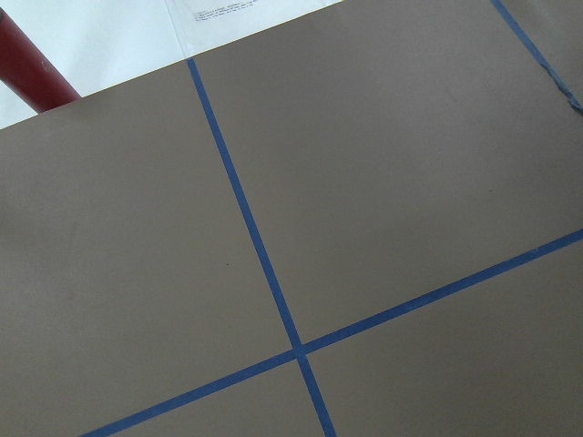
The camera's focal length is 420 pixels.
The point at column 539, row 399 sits 0.396 metres from the camera.
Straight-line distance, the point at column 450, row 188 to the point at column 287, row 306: 0.223 metres.
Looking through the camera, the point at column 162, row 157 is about 0.517 metres away.
